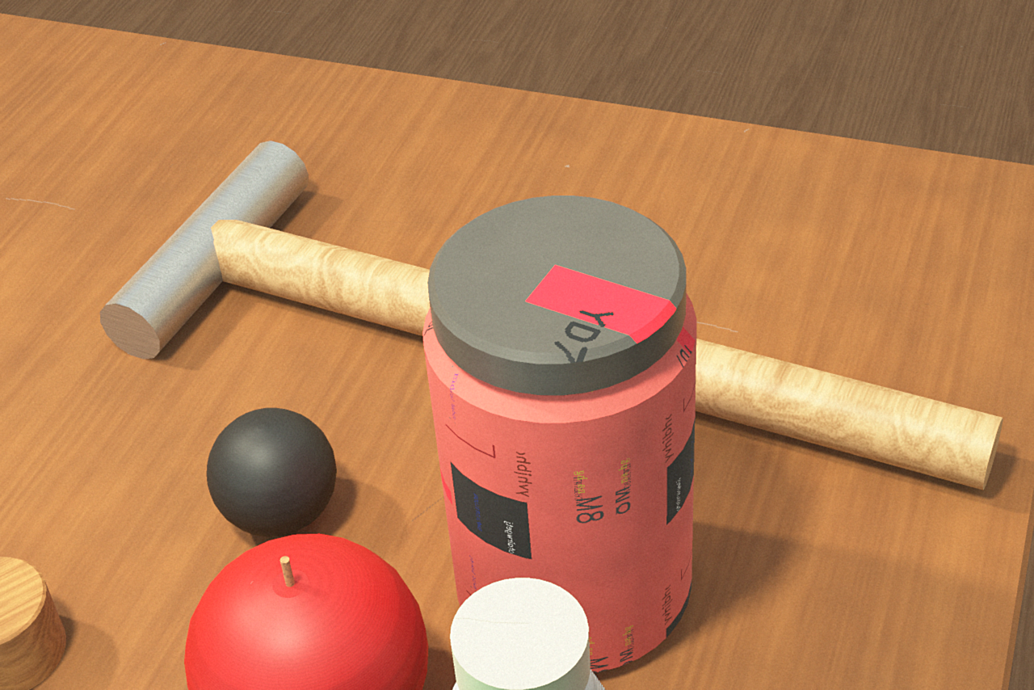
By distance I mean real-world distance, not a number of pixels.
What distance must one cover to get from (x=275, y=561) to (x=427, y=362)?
7.3 centimetres

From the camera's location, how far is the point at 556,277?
0.428 meters

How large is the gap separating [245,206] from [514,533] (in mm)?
246

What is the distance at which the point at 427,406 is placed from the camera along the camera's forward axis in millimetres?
586

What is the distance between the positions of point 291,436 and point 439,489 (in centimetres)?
6.1

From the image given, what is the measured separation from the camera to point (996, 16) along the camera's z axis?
2285 millimetres

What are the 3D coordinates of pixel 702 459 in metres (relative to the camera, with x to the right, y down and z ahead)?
(0.064, 0.040, 0.559)

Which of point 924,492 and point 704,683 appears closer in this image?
point 704,683

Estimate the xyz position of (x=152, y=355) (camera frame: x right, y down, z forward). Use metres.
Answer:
(-0.138, 0.004, 0.610)

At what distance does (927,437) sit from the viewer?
0.530 metres

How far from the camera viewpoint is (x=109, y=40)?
78.8 cm

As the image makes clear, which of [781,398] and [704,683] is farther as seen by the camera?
[781,398]

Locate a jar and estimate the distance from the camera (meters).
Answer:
[568,411], 0.416 meters

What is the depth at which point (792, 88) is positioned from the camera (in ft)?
7.164

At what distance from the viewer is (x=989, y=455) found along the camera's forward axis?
52.4cm

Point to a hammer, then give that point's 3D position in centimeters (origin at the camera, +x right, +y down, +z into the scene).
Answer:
(402, 304), at (-4.2, -1.5, 59.9)

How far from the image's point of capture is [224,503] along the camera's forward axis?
1.717 feet

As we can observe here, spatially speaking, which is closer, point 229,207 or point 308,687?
point 308,687

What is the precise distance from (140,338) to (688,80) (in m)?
1.689
